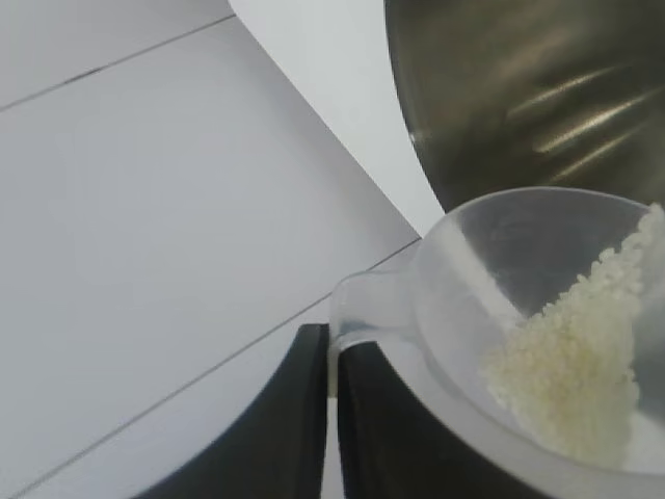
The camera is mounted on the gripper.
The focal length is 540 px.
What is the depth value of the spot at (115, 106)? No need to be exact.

60 cm

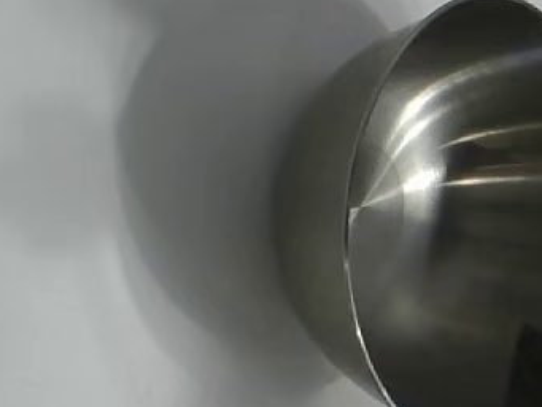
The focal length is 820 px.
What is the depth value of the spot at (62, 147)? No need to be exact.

37 cm

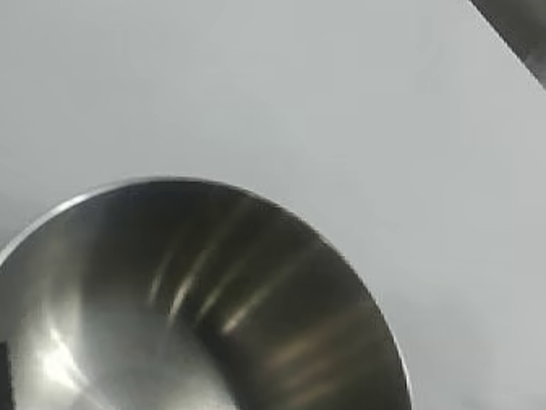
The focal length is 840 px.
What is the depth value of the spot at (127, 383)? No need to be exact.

46 cm

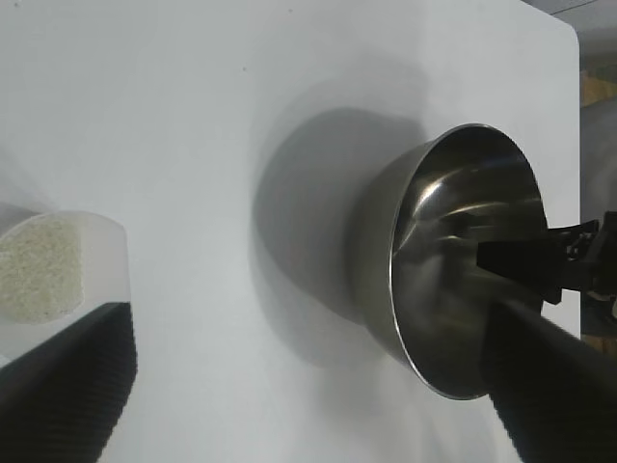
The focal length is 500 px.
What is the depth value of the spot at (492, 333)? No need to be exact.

12 cm

